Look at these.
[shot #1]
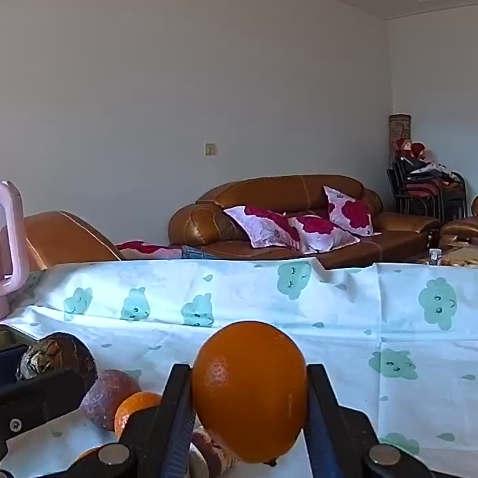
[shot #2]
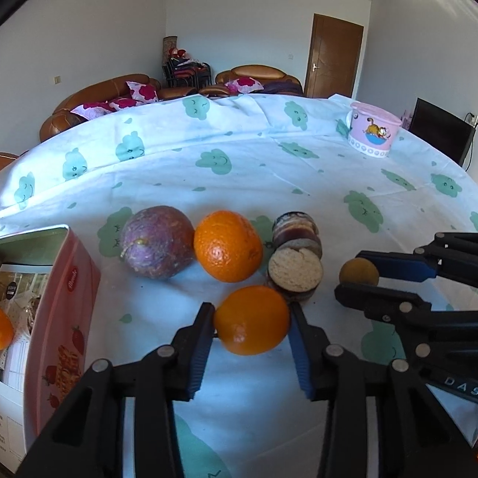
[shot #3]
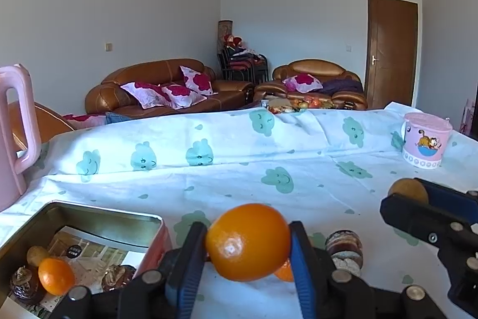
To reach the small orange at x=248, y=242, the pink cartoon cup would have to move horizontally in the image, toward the left.
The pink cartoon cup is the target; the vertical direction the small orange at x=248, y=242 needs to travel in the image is up.
